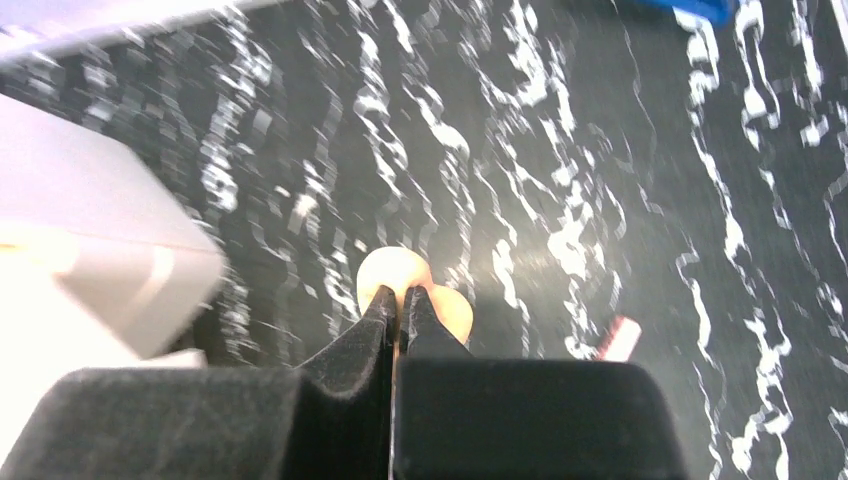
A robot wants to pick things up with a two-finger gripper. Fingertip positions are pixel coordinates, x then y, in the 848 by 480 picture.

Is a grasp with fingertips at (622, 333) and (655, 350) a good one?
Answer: No

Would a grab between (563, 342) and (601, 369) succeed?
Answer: No

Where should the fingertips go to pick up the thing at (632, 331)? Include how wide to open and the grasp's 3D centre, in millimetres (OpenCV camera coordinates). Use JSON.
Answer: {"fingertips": [[595, 326], [640, 348]], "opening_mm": 36, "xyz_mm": [150, 72, 335]}

